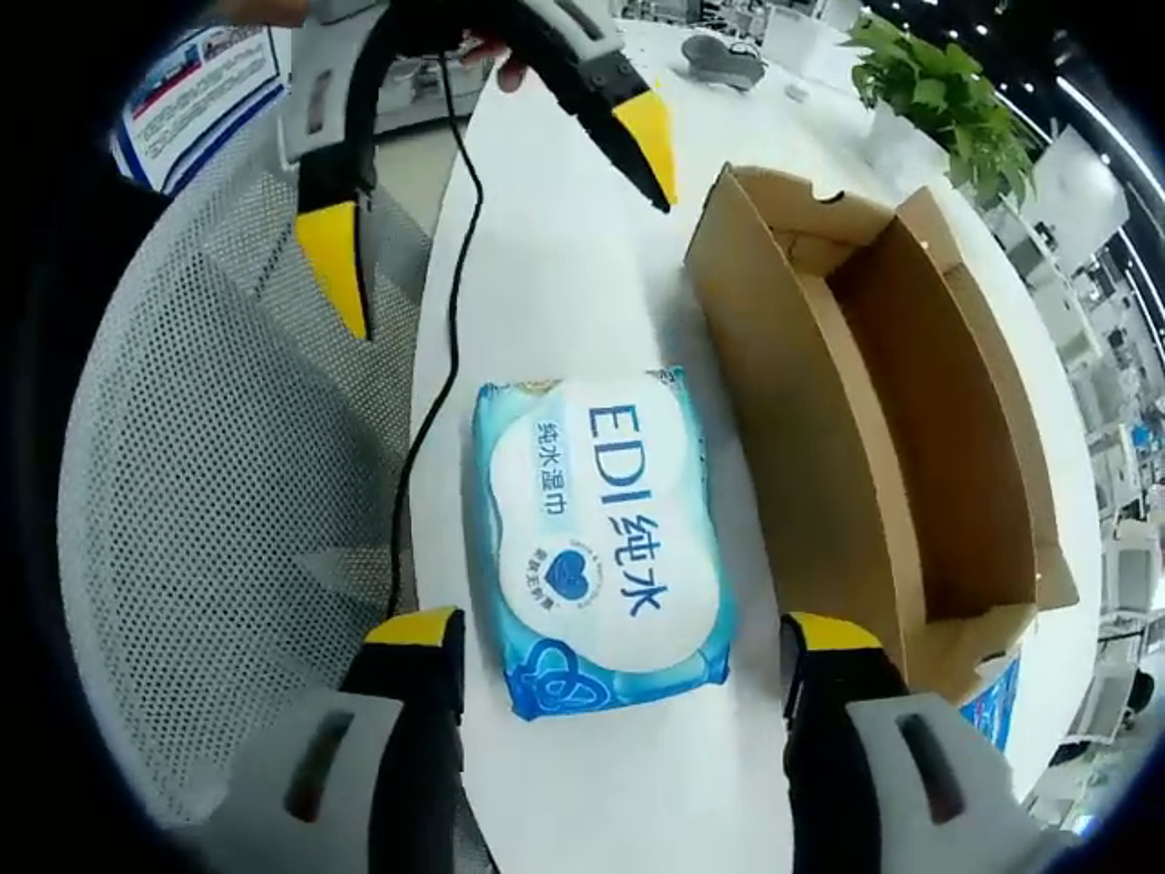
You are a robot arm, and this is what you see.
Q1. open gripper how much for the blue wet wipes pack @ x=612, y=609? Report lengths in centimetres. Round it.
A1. Approximately 8 cm.

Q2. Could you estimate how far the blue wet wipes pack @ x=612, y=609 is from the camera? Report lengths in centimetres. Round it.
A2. Approximately 12 cm.

